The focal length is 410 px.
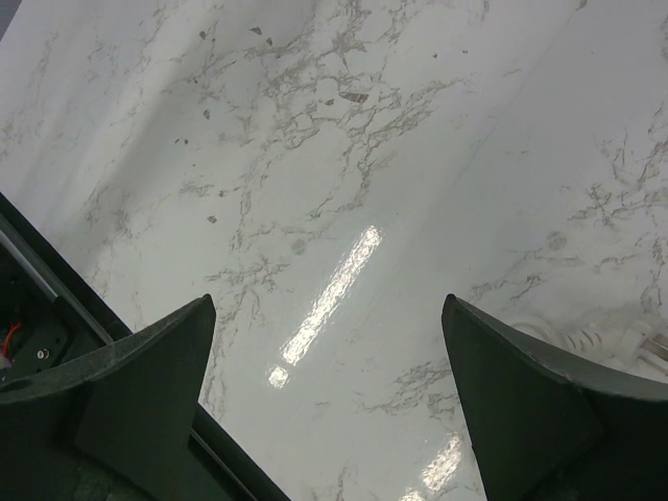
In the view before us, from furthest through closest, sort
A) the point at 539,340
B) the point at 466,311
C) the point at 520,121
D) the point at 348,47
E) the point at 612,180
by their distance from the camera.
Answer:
the point at 348,47 → the point at 520,121 → the point at 612,180 → the point at 466,311 → the point at 539,340

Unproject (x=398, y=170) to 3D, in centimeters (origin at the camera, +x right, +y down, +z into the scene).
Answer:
(5.2, -6.4, 32.4)

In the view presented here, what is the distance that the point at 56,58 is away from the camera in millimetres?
478

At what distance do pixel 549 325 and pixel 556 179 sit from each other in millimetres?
102

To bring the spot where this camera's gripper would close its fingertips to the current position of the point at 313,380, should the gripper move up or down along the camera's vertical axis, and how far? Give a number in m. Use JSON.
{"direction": "down", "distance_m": 0.084}

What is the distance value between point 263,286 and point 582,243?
245 millimetres

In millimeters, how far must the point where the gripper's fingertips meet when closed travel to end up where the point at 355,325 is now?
179

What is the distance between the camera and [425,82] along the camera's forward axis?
1.060 ft

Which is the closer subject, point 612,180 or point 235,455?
point 612,180

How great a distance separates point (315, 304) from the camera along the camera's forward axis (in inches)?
13.22

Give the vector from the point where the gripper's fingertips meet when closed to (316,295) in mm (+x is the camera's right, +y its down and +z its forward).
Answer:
(-11, 16, 187)

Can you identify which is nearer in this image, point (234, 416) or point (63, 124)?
point (234, 416)

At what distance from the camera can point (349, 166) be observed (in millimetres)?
338

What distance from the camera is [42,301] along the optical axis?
43.2 cm

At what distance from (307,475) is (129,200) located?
0.311 m

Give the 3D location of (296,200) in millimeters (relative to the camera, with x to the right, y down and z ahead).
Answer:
(-30, -43, 351)

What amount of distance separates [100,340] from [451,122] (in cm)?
39.2

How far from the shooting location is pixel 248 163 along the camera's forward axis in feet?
1.219

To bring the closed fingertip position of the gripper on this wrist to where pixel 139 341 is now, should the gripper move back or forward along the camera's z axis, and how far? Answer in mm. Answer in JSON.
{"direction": "back", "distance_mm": 47}

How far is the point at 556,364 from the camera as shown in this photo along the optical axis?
8.5 cm

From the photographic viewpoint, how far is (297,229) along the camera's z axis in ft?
1.143

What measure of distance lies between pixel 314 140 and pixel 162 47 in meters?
0.213

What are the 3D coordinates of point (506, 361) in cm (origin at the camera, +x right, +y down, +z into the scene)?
(4.1, 2.6, 9.5)

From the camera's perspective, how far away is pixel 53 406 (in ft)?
0.215

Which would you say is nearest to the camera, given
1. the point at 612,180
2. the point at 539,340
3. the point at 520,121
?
the point at 539,340

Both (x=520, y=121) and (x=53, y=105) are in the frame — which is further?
(x=53, y=105)

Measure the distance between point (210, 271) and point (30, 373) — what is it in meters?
0.231
